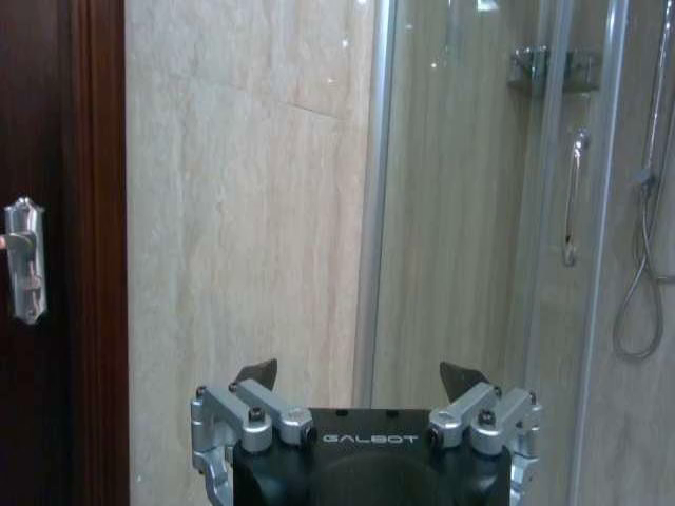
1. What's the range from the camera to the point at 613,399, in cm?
114.2 centimeters.
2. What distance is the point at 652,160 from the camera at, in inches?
Approximately 42.0 inches.
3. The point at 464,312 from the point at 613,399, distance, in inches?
34.2 inches or so.
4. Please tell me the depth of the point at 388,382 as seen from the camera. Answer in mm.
Looks like 807 millimeters.
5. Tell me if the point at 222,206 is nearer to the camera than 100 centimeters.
yes
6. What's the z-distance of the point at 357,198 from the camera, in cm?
It's roughly 82.2 centimeters from the lens.
